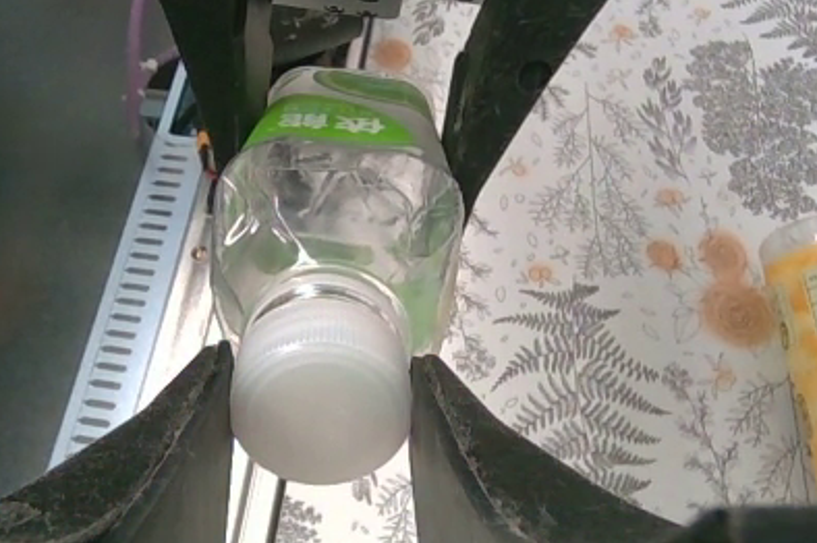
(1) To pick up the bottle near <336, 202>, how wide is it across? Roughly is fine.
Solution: Around 5 centimeters
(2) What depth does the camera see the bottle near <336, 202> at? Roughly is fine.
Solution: Around 18 centimeters
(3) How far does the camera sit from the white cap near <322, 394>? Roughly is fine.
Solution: Around 13 centimeters
